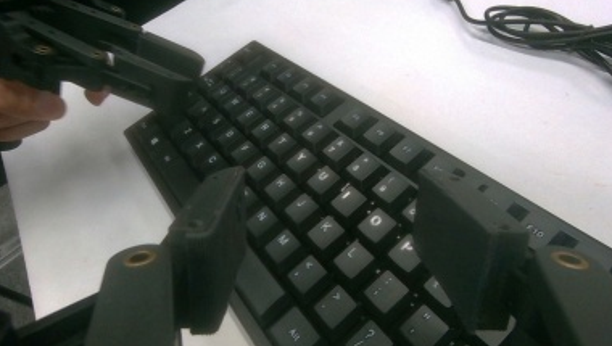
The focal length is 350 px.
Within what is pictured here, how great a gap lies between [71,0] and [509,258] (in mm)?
261

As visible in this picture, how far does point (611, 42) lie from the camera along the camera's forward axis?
0.683ft

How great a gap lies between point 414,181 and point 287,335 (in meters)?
0.093

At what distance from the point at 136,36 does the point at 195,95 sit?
0.057 meters

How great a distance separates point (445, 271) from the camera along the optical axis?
86 mm

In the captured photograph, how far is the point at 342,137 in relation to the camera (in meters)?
0.196

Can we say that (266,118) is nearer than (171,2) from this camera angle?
Yes

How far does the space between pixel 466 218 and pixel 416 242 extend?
2.7 centimetres

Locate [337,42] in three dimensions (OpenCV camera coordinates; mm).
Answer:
(26, -110, 293)

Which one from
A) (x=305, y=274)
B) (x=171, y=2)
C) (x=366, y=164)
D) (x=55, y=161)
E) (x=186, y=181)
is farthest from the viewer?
(x=171, y=2)

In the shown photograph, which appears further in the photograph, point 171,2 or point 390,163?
point 171,2

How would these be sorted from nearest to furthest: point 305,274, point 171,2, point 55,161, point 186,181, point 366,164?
point 305,274, point 366,164, point 186,181, point 55,161, point 171,2

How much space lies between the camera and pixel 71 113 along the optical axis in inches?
12.54

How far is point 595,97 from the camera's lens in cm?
20.2

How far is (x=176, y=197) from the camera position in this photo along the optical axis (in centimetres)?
20.6

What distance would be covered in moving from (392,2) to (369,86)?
113 mm

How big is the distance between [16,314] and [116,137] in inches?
39.57

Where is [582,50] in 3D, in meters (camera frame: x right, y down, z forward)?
(0.171, -0.076, 0.218)

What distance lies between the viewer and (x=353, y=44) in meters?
0.286

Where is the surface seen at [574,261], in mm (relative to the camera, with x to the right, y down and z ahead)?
(49, 16, 65)

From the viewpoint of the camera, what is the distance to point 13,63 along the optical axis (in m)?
0.163

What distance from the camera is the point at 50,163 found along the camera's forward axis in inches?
11.02

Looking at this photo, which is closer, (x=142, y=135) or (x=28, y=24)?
(x=28, y=24)
